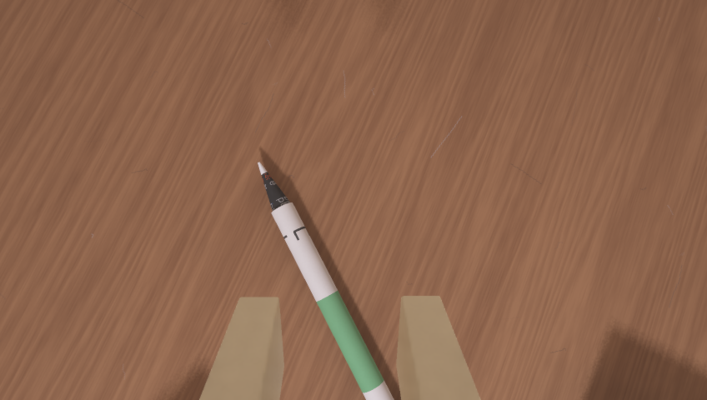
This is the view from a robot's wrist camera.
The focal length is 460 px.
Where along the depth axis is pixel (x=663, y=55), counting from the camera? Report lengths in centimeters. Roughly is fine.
22 cm
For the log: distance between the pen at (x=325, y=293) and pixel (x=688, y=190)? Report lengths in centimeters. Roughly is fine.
17 cm
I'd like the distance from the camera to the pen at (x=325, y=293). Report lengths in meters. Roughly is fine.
0.19 m
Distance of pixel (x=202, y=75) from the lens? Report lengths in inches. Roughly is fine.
8 in
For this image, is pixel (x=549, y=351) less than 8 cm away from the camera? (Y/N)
N
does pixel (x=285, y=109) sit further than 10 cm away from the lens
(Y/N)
Y
